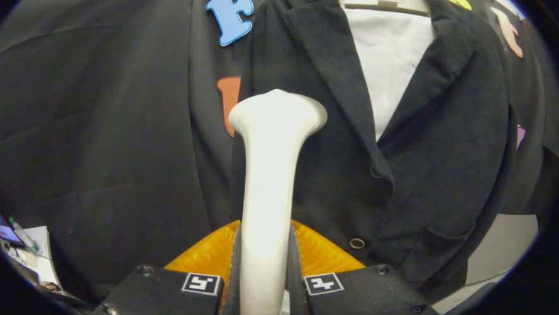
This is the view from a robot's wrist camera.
the point at (328, 266)-the point at (271, 222) closer to camera: The point at (328, 266).
pixel of the dark corduroy jacket: (426, 138)
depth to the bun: No bun in view.
sensor-to-point at (260, 84) distance: 268 millimeters.
